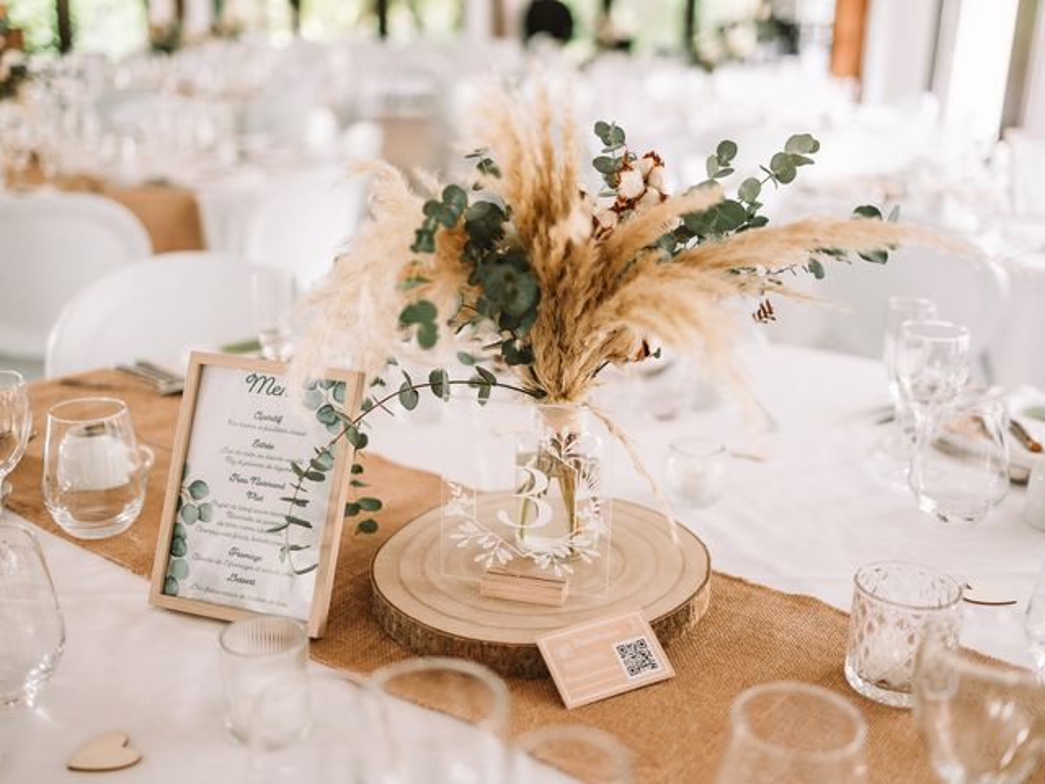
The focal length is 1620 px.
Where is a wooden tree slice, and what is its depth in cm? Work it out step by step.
Position in the image: (518, 624)
Endpoints: (374, 608), (711, 572)
Size in the image = sqrt((711 - 374)**2 + (608 - 572)**2) = 339 px
True size ~ 27.4 cm
Depth = focal length * true size / size in the image = 1620 * 27.4 / 339 = 130.9 cm
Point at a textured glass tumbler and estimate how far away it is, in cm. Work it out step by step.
Position in the image: (897, 626)
Endpoints: (866, 696), (923, 567)
Size in the image = sqrt((923 - 866)**2 + (696 - 567)**2) = 141 px
True size ~ 10.8 cm
Depth = focal length * true size / size in the image = 1620 * 10.8 / 141 = 124.1 cm
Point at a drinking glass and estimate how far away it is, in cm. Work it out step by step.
Position in the image: (902, 414)
Endpoints: (892, 484), (905, 298)
Size in the image = sqrt((905 - 892)**2 + (484 - 298)**2) = 186 px
True size ~ 19.8 cm
Depth = focal length * true size / size in the image = 1620 * 19.8 / 186 = 172.5 cm
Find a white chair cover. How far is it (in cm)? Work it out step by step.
Position in the image: (154, 312)
Endpoints: (48, 345), (249, 283)
Size in the image = sqrt((249 - 48)**2 + (345 - 283)**2) = 210 px
True size ~ 28.5 cm
Depth = focal length * true size / size in the image = 1620 * 28.5 / 210 = 219.9 cm
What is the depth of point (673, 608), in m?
1.289
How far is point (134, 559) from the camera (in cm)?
143.4
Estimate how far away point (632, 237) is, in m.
1.216
